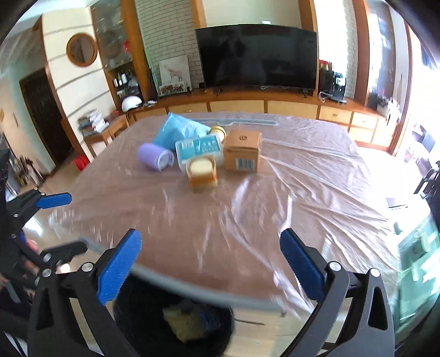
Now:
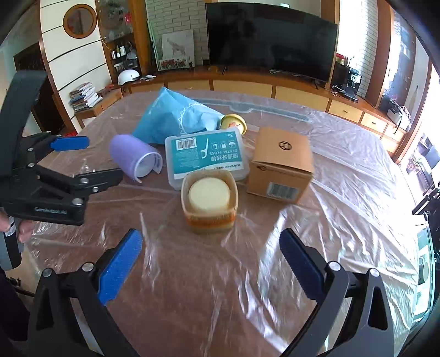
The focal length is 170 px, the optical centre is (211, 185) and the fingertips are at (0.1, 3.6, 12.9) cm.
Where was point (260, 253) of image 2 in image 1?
[232, 198]
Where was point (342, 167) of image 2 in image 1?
[297, 149]
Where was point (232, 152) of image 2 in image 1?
[214, 146]
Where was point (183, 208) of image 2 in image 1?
[187, 174]
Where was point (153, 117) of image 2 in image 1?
[165, 132]
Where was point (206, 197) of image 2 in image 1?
[199, 166]
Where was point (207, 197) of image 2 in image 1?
[199, 166]
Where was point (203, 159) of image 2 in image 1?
[197, 151]
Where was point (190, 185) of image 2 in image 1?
[190, 163]
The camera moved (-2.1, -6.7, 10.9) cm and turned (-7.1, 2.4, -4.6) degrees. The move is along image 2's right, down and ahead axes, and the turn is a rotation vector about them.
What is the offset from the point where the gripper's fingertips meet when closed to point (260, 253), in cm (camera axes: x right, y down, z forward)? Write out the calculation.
Match in image 1: (232, 198)
Lens distortion: small
Corrected for the turn = (232, 198) rotated by (7.1, -2.4, 4.6) degrees = (225, 178)
Disparity in y = 178 − 253 = -75 px
Pixels from centre = 178 − 185 = -7 px
Depth = (focal length × move down − pixels from centre × move ahead) / disparity = (170 × (-6.7) − (-7) × 10.9) / (-75) = (-1139 − (-76.3)) / (-75) = -1062.7 / (-75) = 14.2 cm
Right of the camera ≈ 4.4 cm
Down from the camera ≈ 6.2 cm
From the fingertips = (right, down, depth) − fingertips = (4.4, 6.2, 14.2) − (0.1, 3.6, 12.9) = (4.3, 2.6, 1.3) cm
Would closing now pinch that exact spot? no
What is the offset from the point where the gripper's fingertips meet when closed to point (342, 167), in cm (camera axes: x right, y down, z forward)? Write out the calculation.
Match in image 1: (297, 149)
Lens distortion: too large to triangulate
Depth by eye ≈ 18.7 cm
Right of the camera ≈ 18.5 cm
Down from the camera ≈ -2.6 cm
From the fingertips = (right, down, depth) − fingertips = (18.5, -2.6, 18.7) − (0.1, 3.6, 12.9) = (18.4, -6.2, 5.8) cm
Would closing now pinch that exact spot? no
